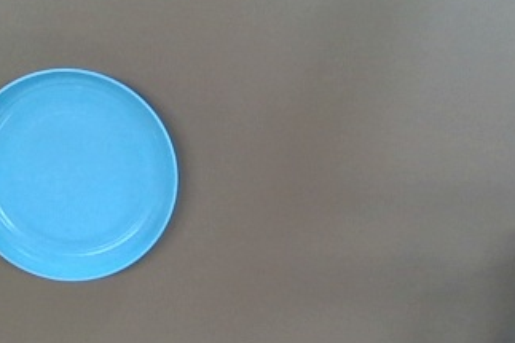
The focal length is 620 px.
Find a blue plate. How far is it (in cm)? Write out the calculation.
Location: (70, 165)
Edge pixels: (69, 69), (69, 279)
Size in pixels = 279 − 69 = 210 px
Physical size ≈ 20.2 cm
Distance = focal length × physical size / size in pixels = 620 × 20.2 / 210 = 59.6 cm
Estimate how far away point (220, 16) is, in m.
0.56
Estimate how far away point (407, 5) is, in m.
0.55
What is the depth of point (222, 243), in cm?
60.6
